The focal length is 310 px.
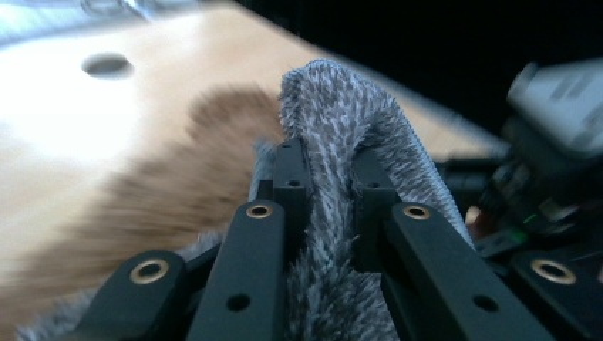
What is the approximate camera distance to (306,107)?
0.364 ft

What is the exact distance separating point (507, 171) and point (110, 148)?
306mm

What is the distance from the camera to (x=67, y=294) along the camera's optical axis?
0.634 ft

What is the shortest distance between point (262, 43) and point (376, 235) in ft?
1.376

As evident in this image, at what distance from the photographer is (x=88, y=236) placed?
220mm

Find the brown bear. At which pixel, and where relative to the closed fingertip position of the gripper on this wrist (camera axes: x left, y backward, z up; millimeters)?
[171,192], offset (112, -147, -23)

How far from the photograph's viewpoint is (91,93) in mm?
320

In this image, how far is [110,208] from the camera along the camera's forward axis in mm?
237

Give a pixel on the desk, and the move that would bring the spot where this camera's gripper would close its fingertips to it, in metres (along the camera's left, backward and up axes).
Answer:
[64, 107], offset (0.238, -0.193, 0.058)

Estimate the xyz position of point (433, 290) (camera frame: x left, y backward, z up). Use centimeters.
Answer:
(-2.3, -5.4, -2.1)

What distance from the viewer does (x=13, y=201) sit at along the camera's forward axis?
0.749 ft

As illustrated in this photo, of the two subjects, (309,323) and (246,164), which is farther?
(246,164)

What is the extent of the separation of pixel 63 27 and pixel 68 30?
0.016 meters

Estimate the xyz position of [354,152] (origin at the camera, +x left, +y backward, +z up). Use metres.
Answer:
(-0.018, -0.105, 0.006)

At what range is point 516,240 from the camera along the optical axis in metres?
0.158

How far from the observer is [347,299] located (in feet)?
0.268

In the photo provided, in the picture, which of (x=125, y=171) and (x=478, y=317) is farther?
(x=125, y=171)

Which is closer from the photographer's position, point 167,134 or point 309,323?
point 309,323
